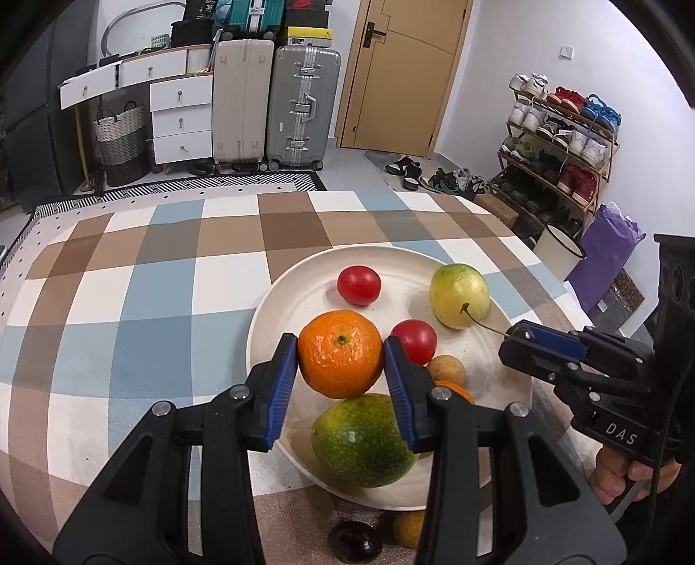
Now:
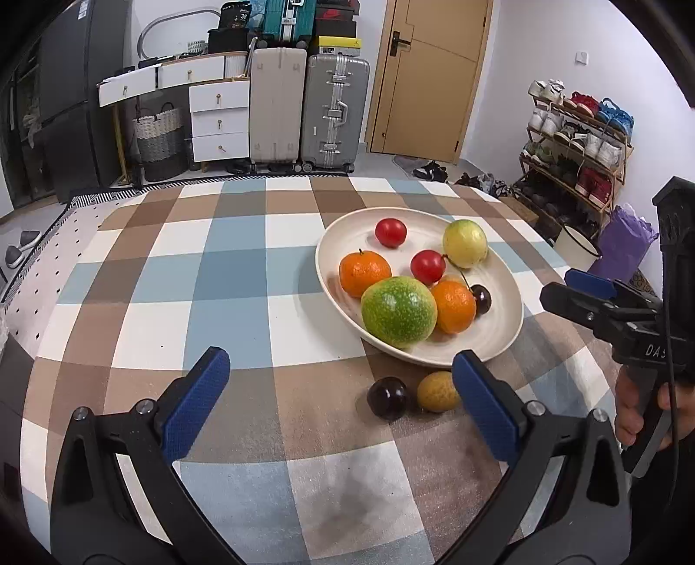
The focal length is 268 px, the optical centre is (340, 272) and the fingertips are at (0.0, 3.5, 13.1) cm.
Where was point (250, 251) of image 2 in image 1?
[173, 320]
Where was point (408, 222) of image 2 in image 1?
[382, 264]
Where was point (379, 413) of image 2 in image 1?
[344, 562]
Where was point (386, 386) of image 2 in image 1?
[352, 536]
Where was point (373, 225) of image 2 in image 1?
[335, 275]
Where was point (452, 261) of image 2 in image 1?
[442, 321]
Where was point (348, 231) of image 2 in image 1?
[300, 286]
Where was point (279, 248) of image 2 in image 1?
[208, 315]
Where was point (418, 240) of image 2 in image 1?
[396, 288]
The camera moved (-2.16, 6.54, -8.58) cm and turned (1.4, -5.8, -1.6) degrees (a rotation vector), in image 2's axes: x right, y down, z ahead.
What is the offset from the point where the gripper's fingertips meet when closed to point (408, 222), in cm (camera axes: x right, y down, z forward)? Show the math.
Same point in image 1: (382, 264)
Lens distortion: small
Without the rotation = (382, 264) rotated by (-1.4, 5.8, 1.6) degrees = (410, 272)
Disparity in y = 272 − 222 = 50 px
Pixels from centre = 272 − 272 = 0 px
Depth = (focal length × move down − pixels from centre × move ahead) / disparity = (268 × 6.54 − 0 × (-8.58)) / 50 = (1752.72 − 0) / 50 = 1752.72 / 50 = 35.1 cm
Right of the camera ≈ 9.3 cm
Down from the camera ≈ -6.8 cm
Offset = (right, down, depth) − fingertips = (9.3, -6.8, 35.1) − (0.0, 3.5, 13.1) = (9.3, -10.3, 22.0) cm
Is that point where the fingertips would close? no
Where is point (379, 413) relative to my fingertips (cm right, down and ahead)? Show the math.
Same point in image 1: (344, 562)
Lens distortion: too large to triangulate
Estimated depth ≈ 16.3 cm
Right of the camera ≈ 2.7 cm
Down from the camera ≈ 9.7 cm
Offset = (right, down, depth) − fingertips = (2.7, 9.7, 16.3) − (0.0, 3.5, 13.1) = (2.7, 6.2, 3.2) cm
Is that point where the fingertips would close? no
